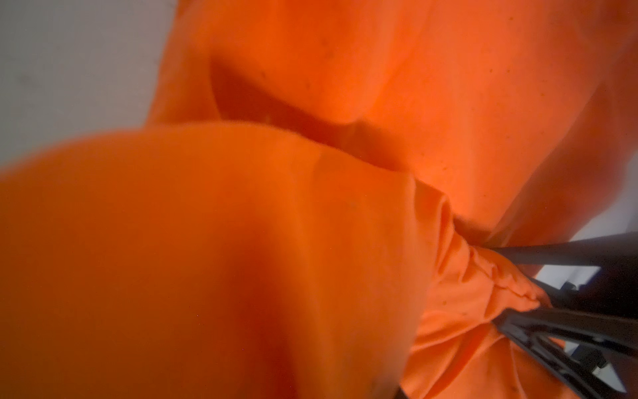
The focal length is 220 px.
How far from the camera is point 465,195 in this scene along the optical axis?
0.380 ft

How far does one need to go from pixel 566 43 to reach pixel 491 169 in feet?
0.20

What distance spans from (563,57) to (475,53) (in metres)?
0.05

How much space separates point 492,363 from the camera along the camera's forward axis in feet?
0.43

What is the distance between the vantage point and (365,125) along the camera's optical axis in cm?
8.8

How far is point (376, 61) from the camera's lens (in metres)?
0.07

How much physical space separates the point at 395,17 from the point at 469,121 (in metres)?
0.06

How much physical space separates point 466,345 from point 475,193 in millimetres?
81

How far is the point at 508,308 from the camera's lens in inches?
5.02

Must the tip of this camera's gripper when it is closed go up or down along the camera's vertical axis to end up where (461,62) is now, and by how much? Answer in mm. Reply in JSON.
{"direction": "up", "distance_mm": 101}

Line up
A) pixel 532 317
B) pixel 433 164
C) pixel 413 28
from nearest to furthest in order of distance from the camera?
pixel 413 28, pixel 433 164, pixel 532 317

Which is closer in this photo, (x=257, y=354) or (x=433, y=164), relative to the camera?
(x=257, y=354)

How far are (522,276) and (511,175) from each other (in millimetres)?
55

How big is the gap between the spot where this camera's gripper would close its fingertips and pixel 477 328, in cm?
10.1

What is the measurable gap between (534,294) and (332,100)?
0.520ft

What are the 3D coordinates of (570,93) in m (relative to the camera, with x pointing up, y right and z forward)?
(0.049, 0.129, 0.113)

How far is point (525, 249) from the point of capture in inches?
5.27

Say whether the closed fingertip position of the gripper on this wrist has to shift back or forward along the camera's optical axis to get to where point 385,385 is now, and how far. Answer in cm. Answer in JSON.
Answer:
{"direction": "back", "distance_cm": 3.7}

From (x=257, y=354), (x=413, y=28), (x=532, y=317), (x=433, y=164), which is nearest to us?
(x=257, y=354)

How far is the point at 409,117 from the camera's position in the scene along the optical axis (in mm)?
88

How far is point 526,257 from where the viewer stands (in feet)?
0.44

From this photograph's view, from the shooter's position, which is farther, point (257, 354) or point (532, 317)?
point (532, 317)

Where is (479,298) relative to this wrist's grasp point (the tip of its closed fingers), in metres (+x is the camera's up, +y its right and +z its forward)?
(0.001, 0.085, 0.021)

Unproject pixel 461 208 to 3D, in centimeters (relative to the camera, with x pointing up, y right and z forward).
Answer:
(-0.6, 7.8, 12.0)

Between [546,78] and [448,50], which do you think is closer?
[448,50]

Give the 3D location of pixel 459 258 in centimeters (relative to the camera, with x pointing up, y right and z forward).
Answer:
(-2.8, 7.0, 10.8)

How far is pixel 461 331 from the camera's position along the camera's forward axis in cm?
11.7
